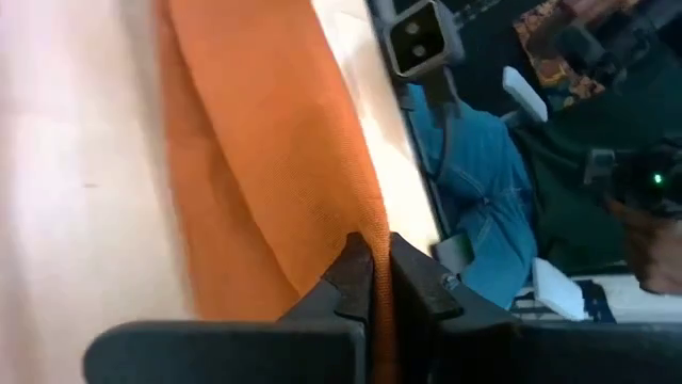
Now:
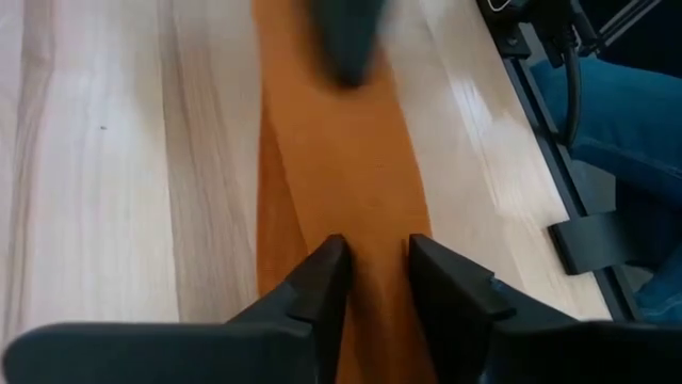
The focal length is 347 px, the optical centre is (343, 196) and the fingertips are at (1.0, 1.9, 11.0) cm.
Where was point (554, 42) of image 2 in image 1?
[435, 108]
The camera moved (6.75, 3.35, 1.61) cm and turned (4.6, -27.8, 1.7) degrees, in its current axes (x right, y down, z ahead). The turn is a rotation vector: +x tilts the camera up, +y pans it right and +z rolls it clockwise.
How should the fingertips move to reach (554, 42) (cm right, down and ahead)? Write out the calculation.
Match in image 1: (435, 108)
Lens distortion: small
With the camera's turn undone = (435, 108) rotated by (-4.6, 27.8, -1.7) degrees = (654, 109)
Shift in x = 654 − 554 = 100 px
Pixels from centre = 654 − 343 = 311 px
Depth = (focal length × move right − pixels from centre × move ahead) ÷ shift = (347 × 6.75 − 311 × 1.61) ÷ 100 = (2342.25 − 500.71) ÷ 100 = 1841.54 ÷ 100 = 18.4 cm
Right of the camera ≈ 11.4 cm
Down from the camera ≈ -8.3 cm
Offset = (right, down, depth) − fingertips = (11.4, -8.3, 18.4) − (1.0, 1.9, 11.0) = (10.4, -10.2, 7.4) cm
Would closing now pinch that exact spot? no
